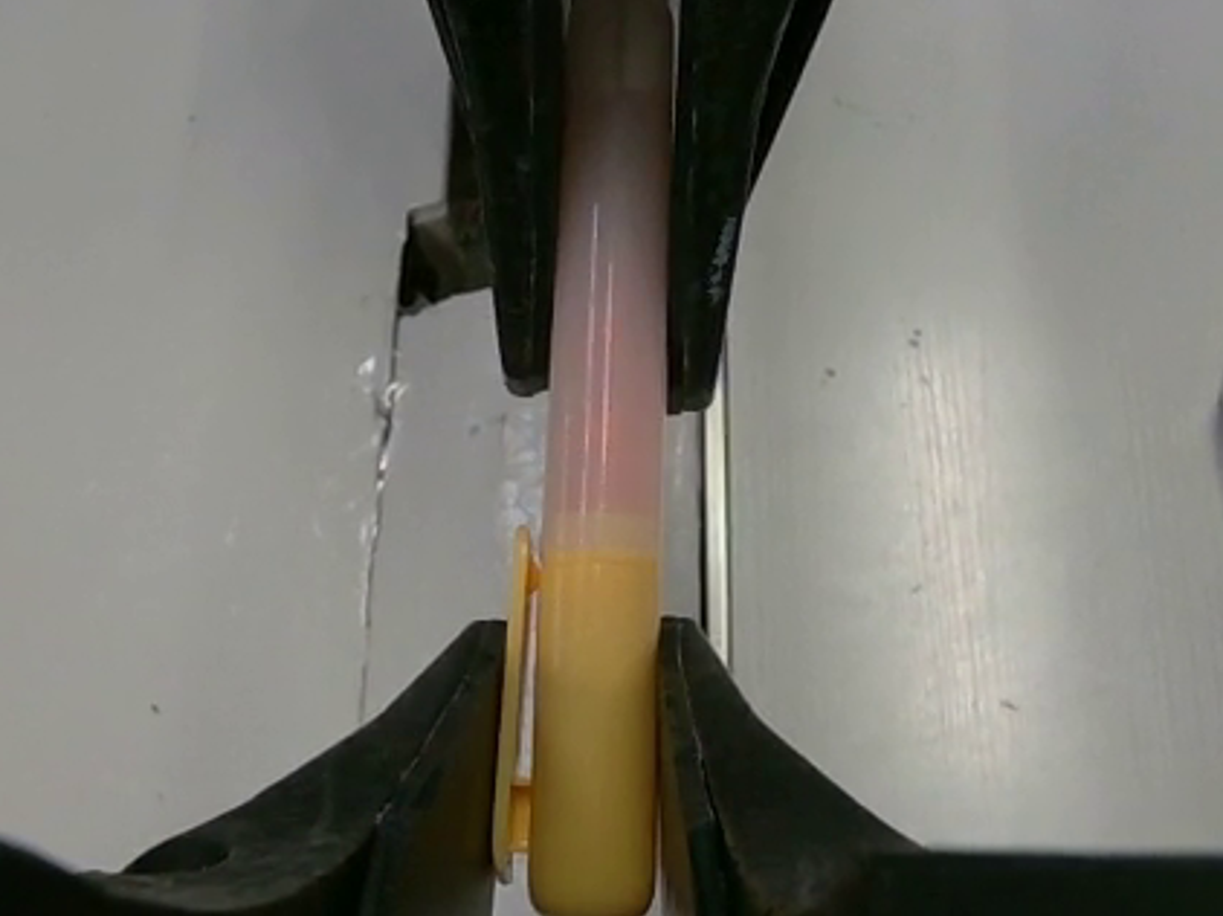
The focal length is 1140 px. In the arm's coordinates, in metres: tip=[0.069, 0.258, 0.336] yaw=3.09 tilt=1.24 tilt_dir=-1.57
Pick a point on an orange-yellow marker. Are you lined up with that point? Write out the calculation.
Orange-yellow marker: at (604, 491)
Where the gripper would land if it went straight down: (580, 642)
Error right in the picture ≈ 0.006 m
Error up in the picture ≈ 0.013 m
Picture right, in the arm's axes = (cos(yaw), sin(yaw)) = (cos(3.09), sin(3.09)) = (-0.999, 0.052)
Picture up, in the arm's axes = (-sin(yaw), cos(yaw)) = (-0.052, -0.999)
Move = error right × picture right + error up × picture up = 0.006 × (-0.999, 0.052) + 0.013 × (-0.052, -0.999) = (-0.007, -0.013) m
New position = tip + move = (0.069, 0.258) + (-0.007, -0.013) = (0.062, 0.245) m
Length of the move = √((-0.007)² + (-0.013)²) = 0.015 m
Lined up (within 0.02 m)? 0.015 < 0.02, so yes
